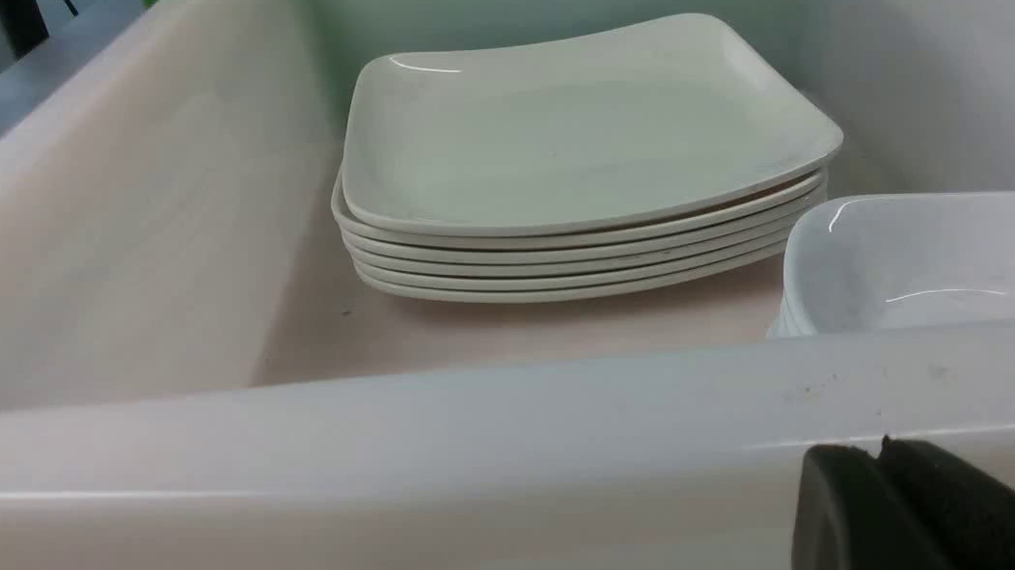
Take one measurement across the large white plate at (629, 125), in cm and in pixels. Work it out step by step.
Real span ≈ 22.6 cm
Opposite edges: (344, 163), (805, 98)
Span in pixels = sqrt((805 - 344)^2 + (163 - 98)^2) = 466 px
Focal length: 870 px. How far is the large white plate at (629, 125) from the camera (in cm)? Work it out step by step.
Distance from the camera = focal length * real span / span in pixels = 870 * 22.6 / 466 = 42.2 cm
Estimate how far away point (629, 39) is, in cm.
53.9
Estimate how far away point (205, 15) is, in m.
0.398
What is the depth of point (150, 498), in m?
0.146
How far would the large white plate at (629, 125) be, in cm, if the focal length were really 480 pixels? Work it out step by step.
Distance from the camera = focal length * real span / span in pixels = 480 * 22.6 / 466 = 23.3 cm
